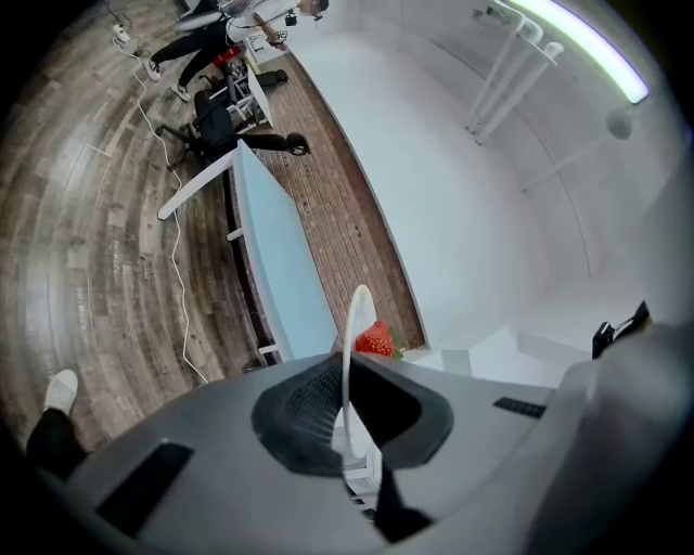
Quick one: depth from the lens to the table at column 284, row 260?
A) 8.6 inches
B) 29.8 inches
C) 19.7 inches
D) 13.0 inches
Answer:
B
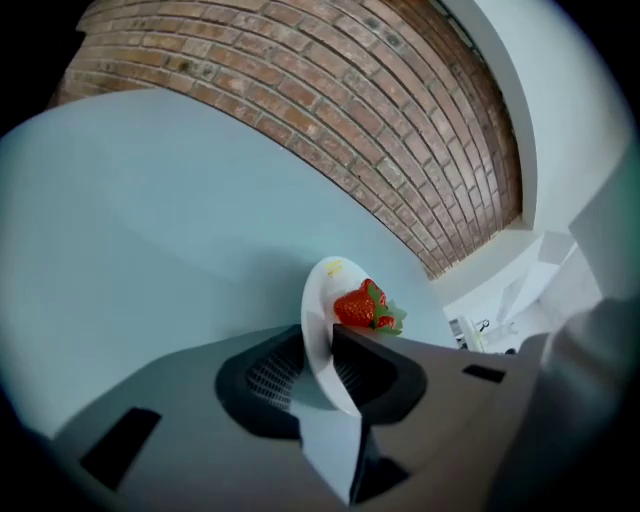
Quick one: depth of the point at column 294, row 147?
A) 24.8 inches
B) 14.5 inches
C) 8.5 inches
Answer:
B
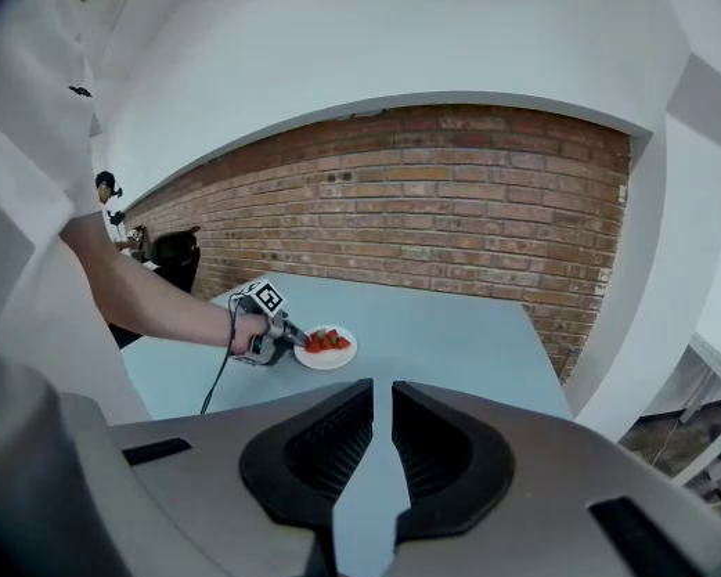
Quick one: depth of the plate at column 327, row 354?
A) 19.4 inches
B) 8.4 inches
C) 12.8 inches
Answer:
A
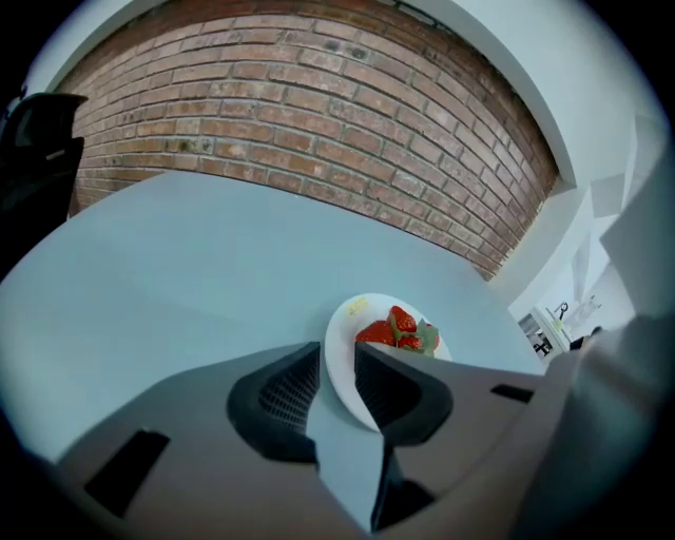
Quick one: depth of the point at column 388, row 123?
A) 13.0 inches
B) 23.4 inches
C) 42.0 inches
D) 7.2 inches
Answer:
A
